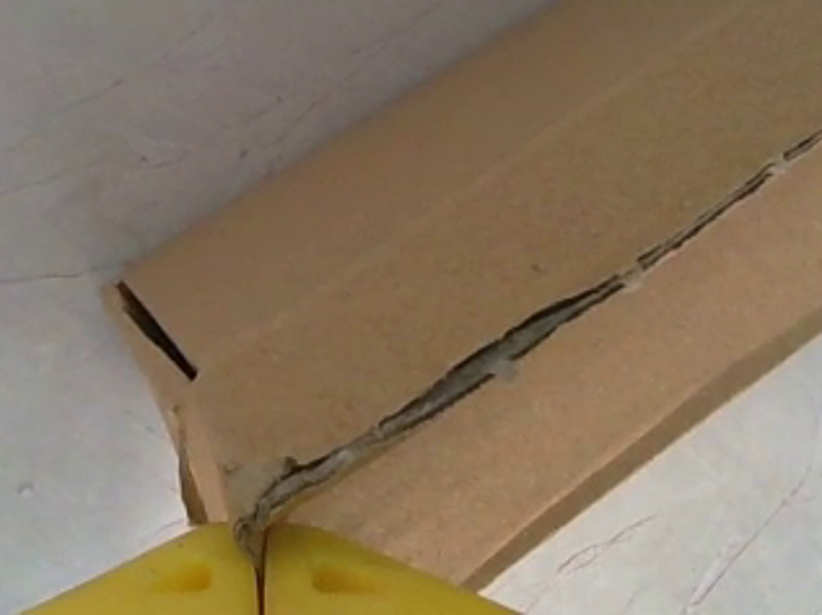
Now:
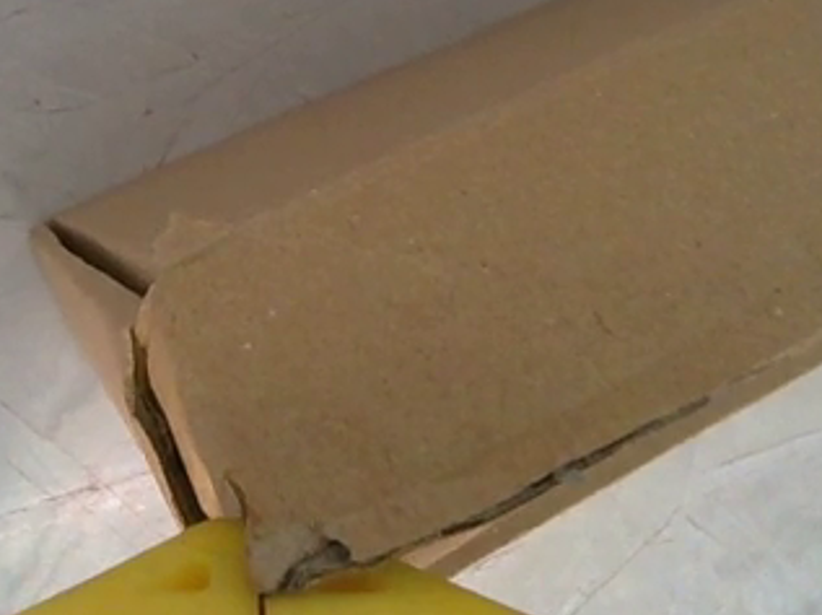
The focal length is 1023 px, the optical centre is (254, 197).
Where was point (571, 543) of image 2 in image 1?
[705, 510]
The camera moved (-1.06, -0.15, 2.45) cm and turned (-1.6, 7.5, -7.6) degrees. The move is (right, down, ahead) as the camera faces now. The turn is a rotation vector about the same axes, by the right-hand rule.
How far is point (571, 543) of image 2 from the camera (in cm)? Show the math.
Same point in image 1: (705, 510)
Lens distortion: small
Corrected for the turn = (705, 510) rotated by (1.6, -7.5, 7.6) degrees = (510, 511)
Disparity in x = 510 - 571 = -61 px
Pixels from centre = 510 - 254 = 256 px
Depth = (focal length * move right - pixels from centre * move ahead) / disparity = (1023 * (-1.06) - 256 * 2.45) / (-61) = (-1084.38 - 627.2) / (-61) = -1711.58 / (-61) = 28.1 cm
